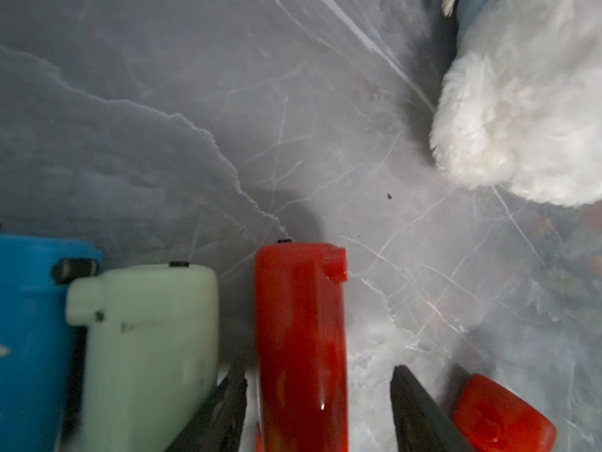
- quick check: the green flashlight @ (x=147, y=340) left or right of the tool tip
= left
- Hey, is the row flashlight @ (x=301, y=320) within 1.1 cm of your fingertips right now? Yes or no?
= no
